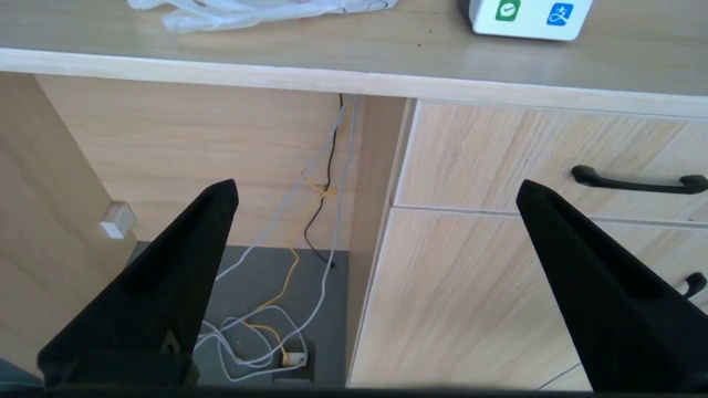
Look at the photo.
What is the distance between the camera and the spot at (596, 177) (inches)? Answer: 13.3 inches.
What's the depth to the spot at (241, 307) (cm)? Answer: Roughly 113.5 centimeters from the viewpoint.
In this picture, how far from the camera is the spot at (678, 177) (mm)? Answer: Depth: 357 millimeters.
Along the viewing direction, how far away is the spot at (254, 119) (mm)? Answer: I'd say 891 millimeters.
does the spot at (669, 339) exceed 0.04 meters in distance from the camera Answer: Yes
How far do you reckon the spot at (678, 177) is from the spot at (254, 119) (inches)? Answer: It comes to 31.2 inches.
